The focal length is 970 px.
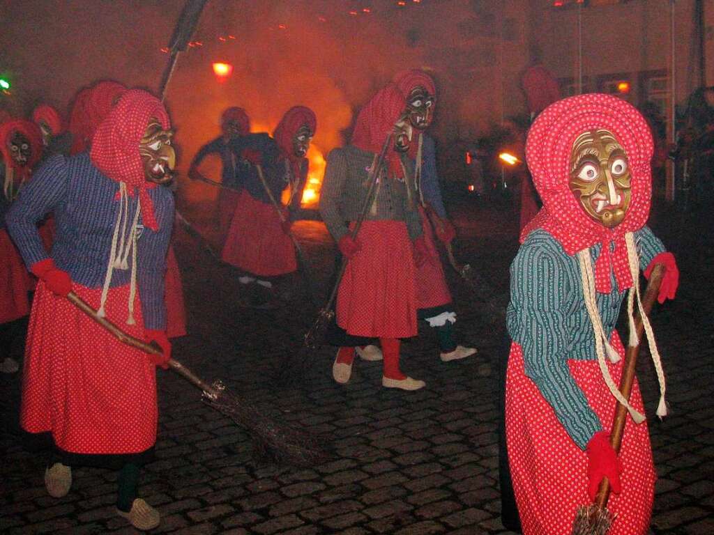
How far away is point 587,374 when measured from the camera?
110 inches

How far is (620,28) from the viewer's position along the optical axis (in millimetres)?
21656

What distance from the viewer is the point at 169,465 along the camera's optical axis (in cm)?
502

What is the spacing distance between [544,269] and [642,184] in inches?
14.0

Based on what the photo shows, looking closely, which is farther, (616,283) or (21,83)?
(21,83)

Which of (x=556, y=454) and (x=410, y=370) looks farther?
(x=410, y=370)

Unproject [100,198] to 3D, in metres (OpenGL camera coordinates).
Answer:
(-1.06, 0.28, -4.02)

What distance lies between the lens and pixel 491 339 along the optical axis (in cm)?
756

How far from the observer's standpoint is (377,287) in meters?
6.04

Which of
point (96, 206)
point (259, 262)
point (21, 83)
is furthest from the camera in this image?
point (21, 83)

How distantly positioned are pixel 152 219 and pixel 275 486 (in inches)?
57.3

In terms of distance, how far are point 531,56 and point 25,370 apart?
20.3 meters

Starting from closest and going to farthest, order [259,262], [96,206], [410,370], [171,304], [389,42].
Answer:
[96,206], [171,304], [410,370], [259,262], [389,42]

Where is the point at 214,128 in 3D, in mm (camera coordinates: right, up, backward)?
(-3237, 3158, -22062)

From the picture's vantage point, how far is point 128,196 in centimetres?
405

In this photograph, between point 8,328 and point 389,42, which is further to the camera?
point 389,42

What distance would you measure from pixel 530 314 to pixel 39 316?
2.40m

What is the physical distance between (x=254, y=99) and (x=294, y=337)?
15117mm

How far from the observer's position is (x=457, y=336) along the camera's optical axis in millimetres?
7715

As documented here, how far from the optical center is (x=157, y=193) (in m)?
4.11

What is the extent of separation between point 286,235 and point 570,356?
6.61 metres

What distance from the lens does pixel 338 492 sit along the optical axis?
455 centimetres

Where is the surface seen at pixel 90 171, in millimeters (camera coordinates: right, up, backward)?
(-1106, 399, -4039)
